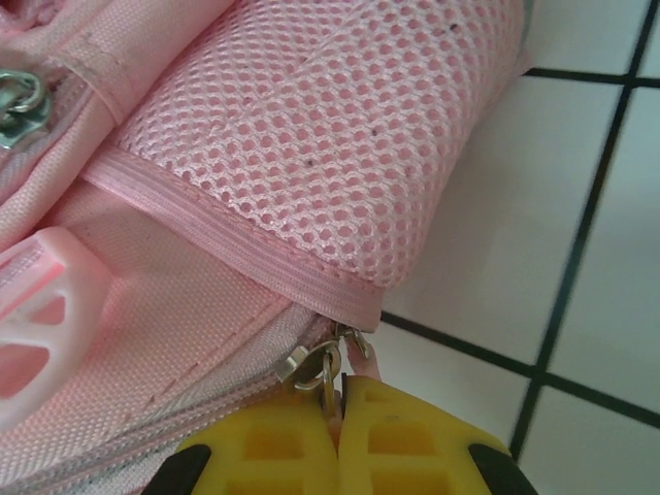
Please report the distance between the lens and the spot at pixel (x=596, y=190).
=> Approx. 12.7 cm
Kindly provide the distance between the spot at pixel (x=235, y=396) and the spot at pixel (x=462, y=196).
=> Approx. 10.4 cm
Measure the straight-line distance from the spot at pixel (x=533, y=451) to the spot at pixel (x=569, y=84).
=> Approx. 11.9 cm
